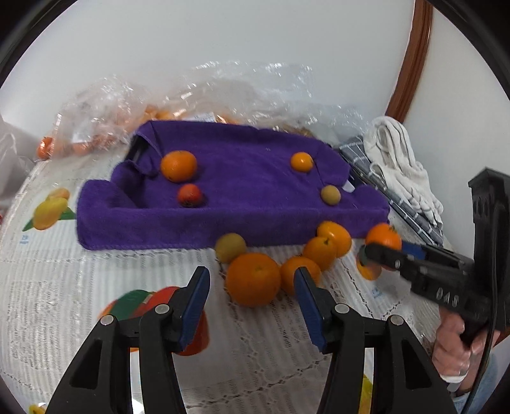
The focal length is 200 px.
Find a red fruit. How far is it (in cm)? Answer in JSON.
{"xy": [189, 194], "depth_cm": 17.2}
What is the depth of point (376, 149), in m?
0.39
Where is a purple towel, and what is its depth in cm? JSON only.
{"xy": [241, 191], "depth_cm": 22.0}
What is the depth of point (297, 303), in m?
0.15
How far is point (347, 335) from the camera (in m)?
0.06
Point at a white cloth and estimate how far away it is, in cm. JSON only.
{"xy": [401, 160], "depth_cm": 31.0}
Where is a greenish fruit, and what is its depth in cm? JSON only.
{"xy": [330, 194], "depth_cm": 23.6}
